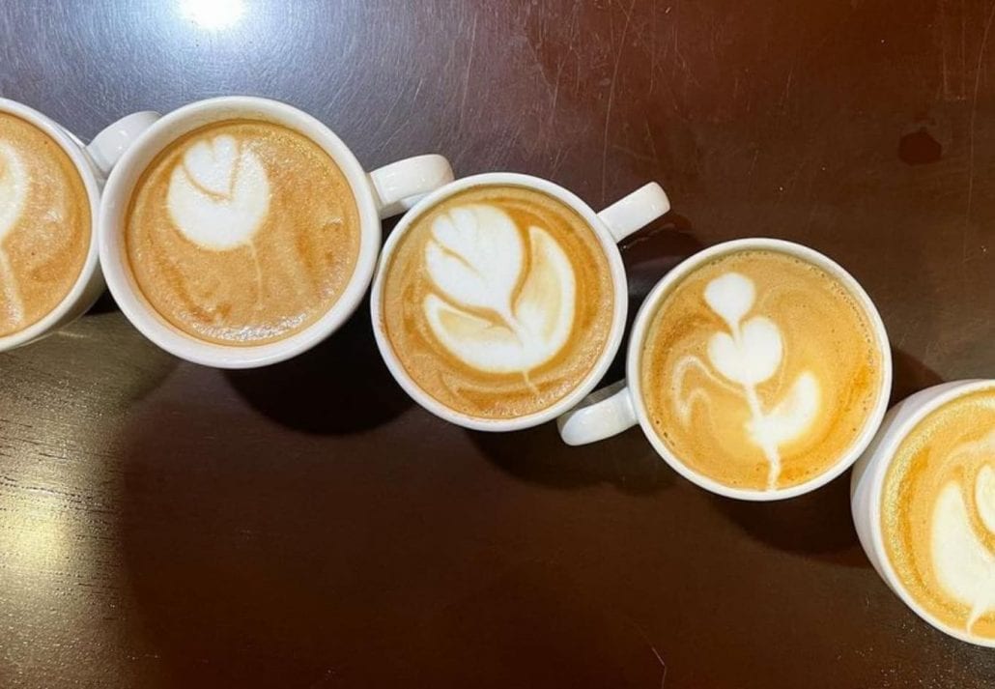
range to the point at (x=575, y=143): 19.6 inches
the white milk foam at pixel (x=751, y=371) camera depth: 17.9 inches
distance from the white milk foam at pixel (x=751, y=371) to the white ceramic mug at pixel (x=365, y=192): 5.5 inches
the white ceramic mug at pixel (x=365, y=192) z-depth: 17.2 inches
